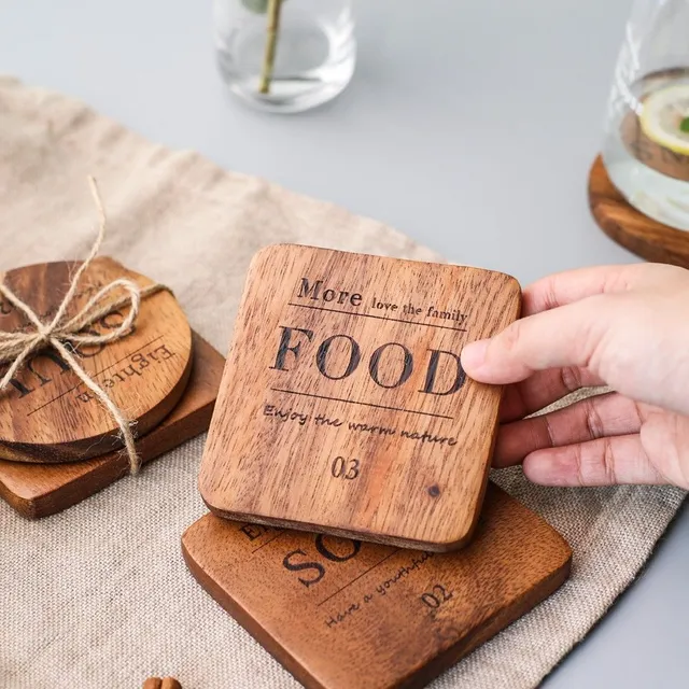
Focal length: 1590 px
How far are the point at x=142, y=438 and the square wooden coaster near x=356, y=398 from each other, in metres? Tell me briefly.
0.080 metres or so.

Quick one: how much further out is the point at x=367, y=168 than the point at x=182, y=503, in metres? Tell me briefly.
Estimated 0.132 metres.

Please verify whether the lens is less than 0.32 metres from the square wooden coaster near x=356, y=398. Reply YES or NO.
NO

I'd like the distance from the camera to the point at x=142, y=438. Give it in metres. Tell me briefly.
0.535 metres, roughly.

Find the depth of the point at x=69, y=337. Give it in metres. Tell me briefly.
Its depth is about 0.547 metres.

